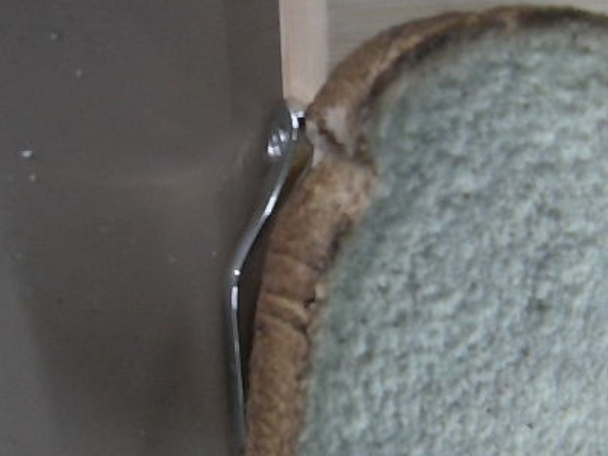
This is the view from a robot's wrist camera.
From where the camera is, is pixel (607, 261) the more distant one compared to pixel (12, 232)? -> yes
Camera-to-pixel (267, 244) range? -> 14.3 centimetres
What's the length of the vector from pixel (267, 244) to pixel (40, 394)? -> 5.4 centimetres
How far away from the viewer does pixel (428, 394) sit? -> 14.2 centimetres
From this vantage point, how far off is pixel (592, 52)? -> 14.0 centimetres
